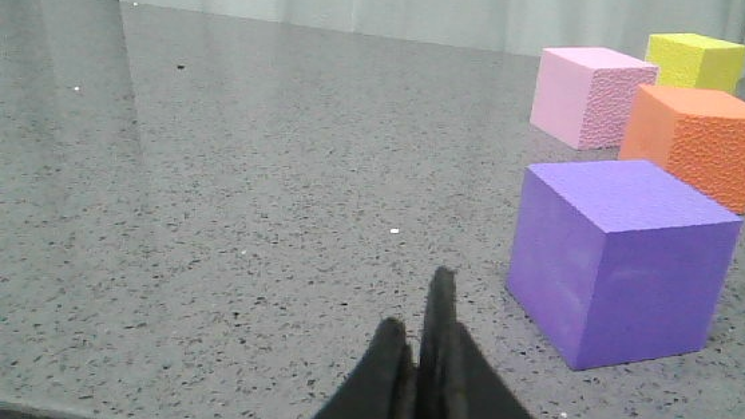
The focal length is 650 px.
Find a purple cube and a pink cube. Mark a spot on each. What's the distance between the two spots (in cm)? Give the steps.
Purple cube: at (622, 252), depth ≈ 22.7 cm
Pink cube: at (586, 85), depth ≈ 45.9 cm
Difference across the image ≈ 11.3 cm
Depth difference = 45.9 - 22.7 = 23.2 cm
Distance = sqrt(difference across the image^2 + depth difference^2) = sqrt(11.3^2 + 23.2^2) = 25.8 cm
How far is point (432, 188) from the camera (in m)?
0.389
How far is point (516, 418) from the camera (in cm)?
8.6
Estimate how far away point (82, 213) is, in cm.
31.9
